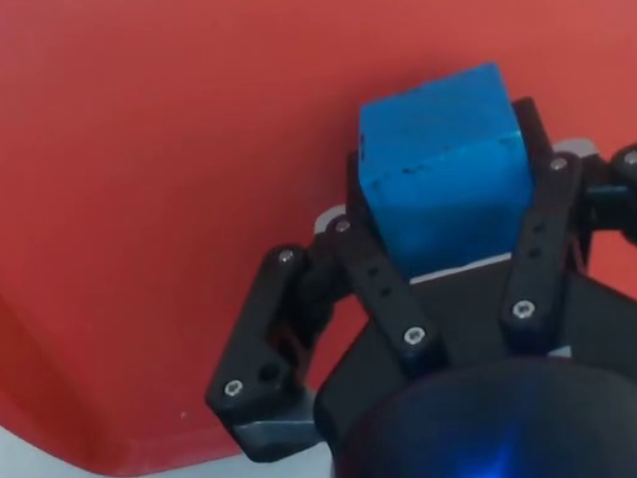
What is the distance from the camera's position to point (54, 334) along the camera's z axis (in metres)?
0.37

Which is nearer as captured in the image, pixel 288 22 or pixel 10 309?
pixel 288 22

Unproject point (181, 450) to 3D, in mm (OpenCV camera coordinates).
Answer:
(-75, 116, 411)

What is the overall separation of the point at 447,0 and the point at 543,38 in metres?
0.04

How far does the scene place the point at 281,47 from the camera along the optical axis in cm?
28.9

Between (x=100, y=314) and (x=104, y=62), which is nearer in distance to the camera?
(x=104, y=62)

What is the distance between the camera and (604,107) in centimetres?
29.6

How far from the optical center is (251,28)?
0.937ft

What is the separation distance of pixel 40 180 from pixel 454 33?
0.18m

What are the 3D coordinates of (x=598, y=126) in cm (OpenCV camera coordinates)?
(11.2, -4.5, 30.0)

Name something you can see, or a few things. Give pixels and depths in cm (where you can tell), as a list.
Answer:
- large blue block (444,170)
- red tray (131,195): 32.8 cm

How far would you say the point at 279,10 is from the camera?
11.08 inches

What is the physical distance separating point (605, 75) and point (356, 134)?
0.10 metres

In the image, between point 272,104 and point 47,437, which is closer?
point 272,104

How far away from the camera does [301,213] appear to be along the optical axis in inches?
12.97

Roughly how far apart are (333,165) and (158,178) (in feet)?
0.25

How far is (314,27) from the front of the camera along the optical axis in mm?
284

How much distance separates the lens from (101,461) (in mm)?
404
